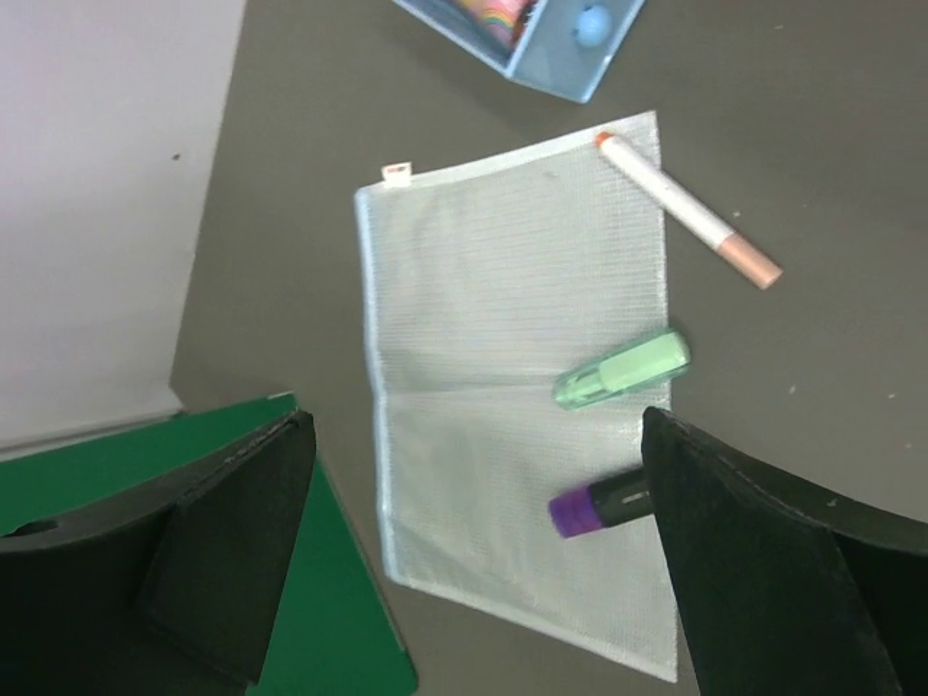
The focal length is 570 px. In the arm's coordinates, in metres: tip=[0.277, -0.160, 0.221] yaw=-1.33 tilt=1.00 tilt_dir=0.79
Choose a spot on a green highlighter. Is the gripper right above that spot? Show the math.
Green highlighter: pixel (648, 361)
Where the gripper would land: (717, 363)
Error right in the picture ~ -0.032 m
Error up in the picture ~ 0.001 m
Picture right, in the arm's axes = (cos(yaw), sin(yaw)) = (cos(-1.33), sin(-1.33)) = (0.238, -0.971)
Picture up, in the arm's axes = (-sin(yaw), cos(yaw)) = (0.971, 0.238)
Move = error right * picture right + error up * picture up = -0.032 * (0.238, -0.971) + 0.001 * (0.971, 0.238) = (-0.007, 0.031) m
Goal = tip + move = (0.277, -0.160) + (-0.007, 0.031) = (0.270, -0.129) m
Distance to move = sqrt((-0.007)**2 + 0.031**2) = 0.032 m
Lined up (within 0.02 m)? 0.032 >= 0.02, so no
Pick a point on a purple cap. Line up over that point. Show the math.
Purple cap: pixel (574, 518)
Where the gripper would land: (717, 363)
Error right in the picture ~ -0.078 m
Error up in the picture ~ -0.098 m
Picture right, in the arm's axes = (cos(yaw), sin(yaw)) = (cos(-1.33), sin(-1.33)) = (0.238, -0.971)
Picture up, in the arm's axes = (-sin(yaw), cos(yaw)) = (0.971, 0.238)
Move = error right * picture right + error up * picture up = -0.078 * (0.238, -0.971) + (-0.098) * (0.971, 0.238) = (-0.114, 0.052) m
Goal = tip + move = (0.277, -0.160) + (-0.114, 0.052) = (0.163, -0.108) m
Distance to move = sqrt((-0.114)**2 + 0.052**2) = 0.125 m
Lined up before the move (within 0.02 m)? 0.125 >= 0.02, so no
